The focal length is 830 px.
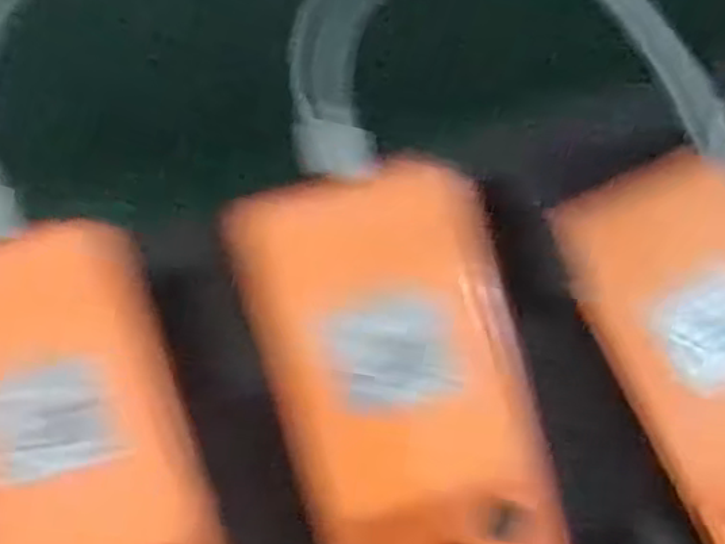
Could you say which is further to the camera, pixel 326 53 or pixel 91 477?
pixel 326 53

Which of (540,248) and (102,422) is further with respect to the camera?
(540,248)

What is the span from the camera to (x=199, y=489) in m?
0.28

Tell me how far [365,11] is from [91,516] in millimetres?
192

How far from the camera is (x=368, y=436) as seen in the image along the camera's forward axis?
281 mm

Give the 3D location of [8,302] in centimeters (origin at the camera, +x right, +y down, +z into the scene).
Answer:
(-11.7, 1.0, 27.5)

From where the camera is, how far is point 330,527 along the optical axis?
0.28m

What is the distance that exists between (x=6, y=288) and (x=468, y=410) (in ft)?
0.53

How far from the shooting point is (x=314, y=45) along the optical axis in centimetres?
29.8

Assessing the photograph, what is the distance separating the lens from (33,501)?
26.6 centimetres

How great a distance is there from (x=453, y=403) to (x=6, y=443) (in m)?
0.15

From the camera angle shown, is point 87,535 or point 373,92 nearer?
point 87,535

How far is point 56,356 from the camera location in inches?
10.91

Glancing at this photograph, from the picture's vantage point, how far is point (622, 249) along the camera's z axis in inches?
12.42

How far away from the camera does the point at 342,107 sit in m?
0.30

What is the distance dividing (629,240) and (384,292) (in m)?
0.10

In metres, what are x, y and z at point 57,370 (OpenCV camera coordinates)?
(-0.102, 0.033, 0.277)

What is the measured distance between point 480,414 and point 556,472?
0.04 metres

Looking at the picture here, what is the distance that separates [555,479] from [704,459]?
2.20 inches

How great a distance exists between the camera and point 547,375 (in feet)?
0.99

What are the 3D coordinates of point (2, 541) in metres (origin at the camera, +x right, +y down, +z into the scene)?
(-0.119, 0.088, 0.261)
